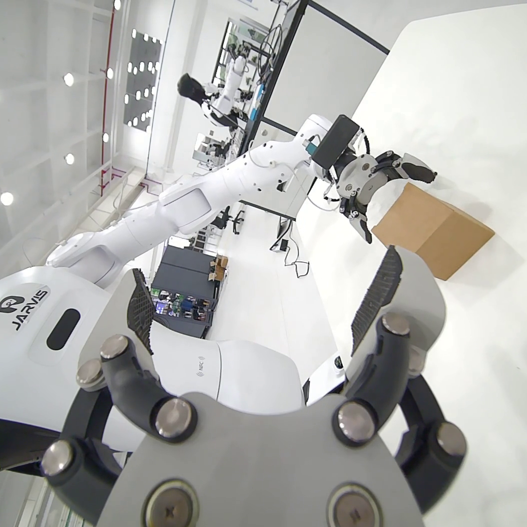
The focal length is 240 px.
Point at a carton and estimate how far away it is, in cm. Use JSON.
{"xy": [435, 232], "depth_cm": 26.2}
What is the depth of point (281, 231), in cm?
284.6
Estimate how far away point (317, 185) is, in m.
0.767
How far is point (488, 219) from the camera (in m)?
0.282
